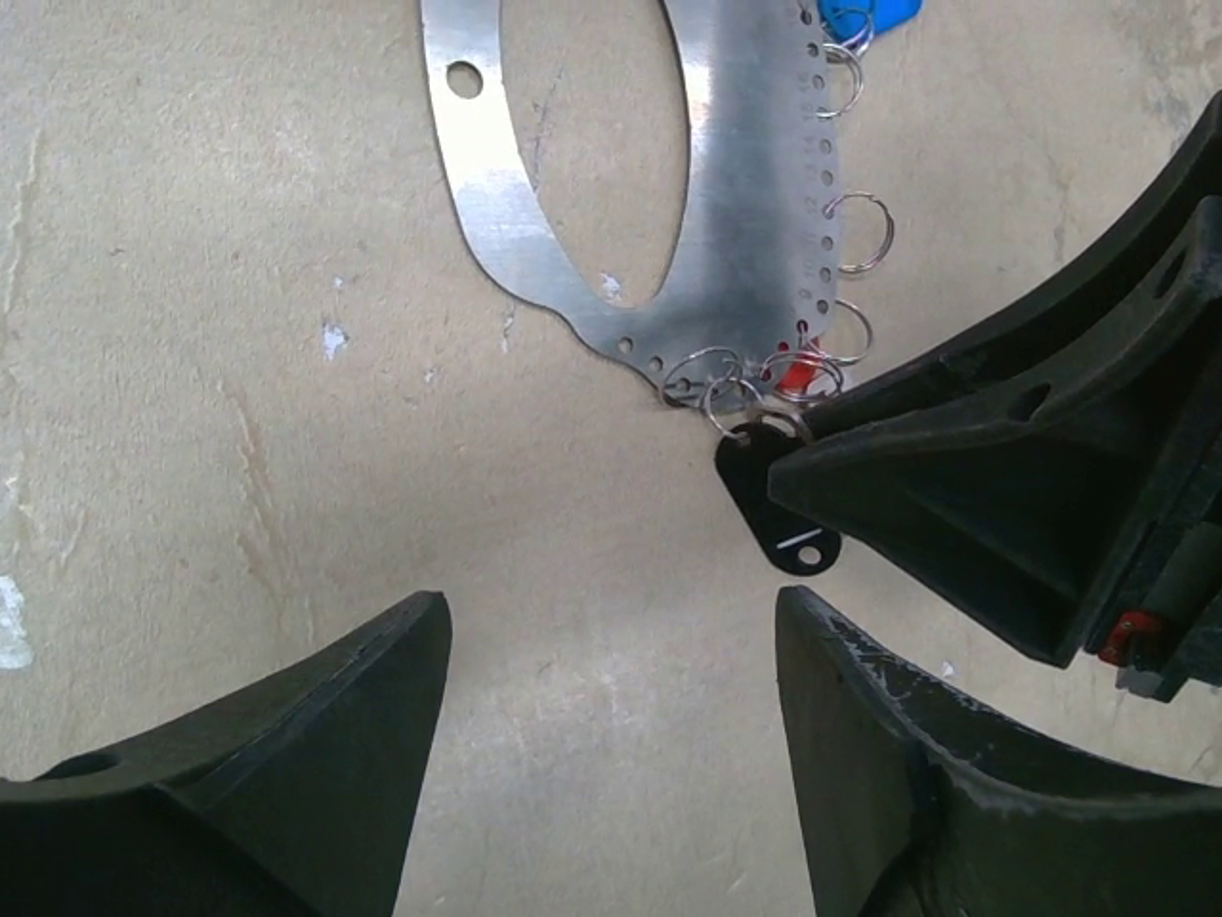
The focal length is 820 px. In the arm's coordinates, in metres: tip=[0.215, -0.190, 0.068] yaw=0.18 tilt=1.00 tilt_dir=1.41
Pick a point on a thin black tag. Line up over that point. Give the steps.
Thin black tag: pixel (797, 543)
Spot straight below the gripper: (512, 587)
Gap right in the picture ≈ 0.082 m
Gap up in the picture ≈ 0.010 m
Picture right, in the arm's axes = (cos(yaw), sin(yaw)) = (cos(0.18), sin(0.18)) = (0.984, 0.179)
Picture up, in the arm's axes = (-sin(yaw), cos(yaw)) = (-0.179, 0.984)
Move = gap right × picture right + gap up × picture up = 0.082 × (0.984, 0.179) + 0.010 × (-0.179, 0.984) = (0.079, 0.025) m
Target = tip + move = (0.215, -0.190) + (0.079, 0.025) = (0.294, -0.165) m
Distance to move = √(0.079² + 0.025²) = 0.083 m
Lined up before the move (within 0.02 m)? 0.083 ≥ 0.02, so no
